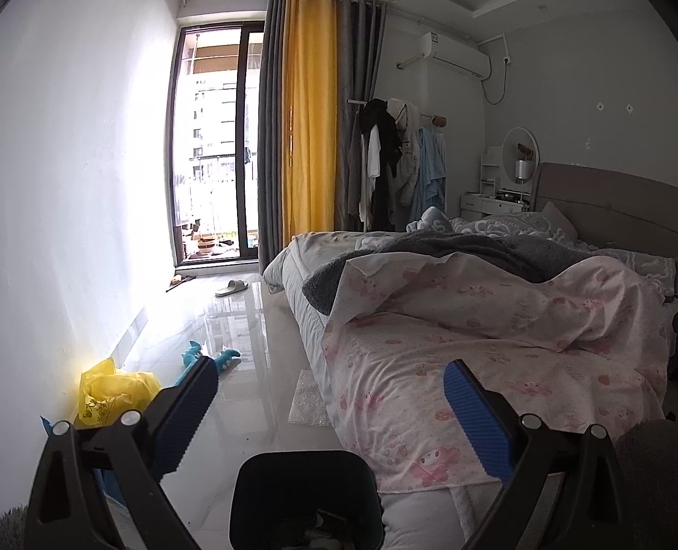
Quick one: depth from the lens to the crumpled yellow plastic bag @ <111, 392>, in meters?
0.627
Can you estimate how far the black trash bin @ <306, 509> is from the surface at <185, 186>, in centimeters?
258.4
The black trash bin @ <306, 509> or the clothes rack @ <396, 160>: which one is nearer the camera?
black trash bin
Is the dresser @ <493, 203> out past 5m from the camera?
No.
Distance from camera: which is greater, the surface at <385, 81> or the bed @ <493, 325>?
surface at <385, 81>
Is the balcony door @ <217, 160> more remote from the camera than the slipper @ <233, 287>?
Yes.
